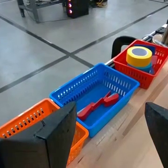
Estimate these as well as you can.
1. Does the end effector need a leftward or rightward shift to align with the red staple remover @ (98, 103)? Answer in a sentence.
Compared with the jaws, the red staple remover @ (98, 103) is off to the left.
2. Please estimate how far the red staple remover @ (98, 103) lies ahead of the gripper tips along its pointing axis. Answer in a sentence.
Counting only the direction the gripper points, the red staple remover @ (98, 103) is ahead of the jaw tips by 0.202 m.
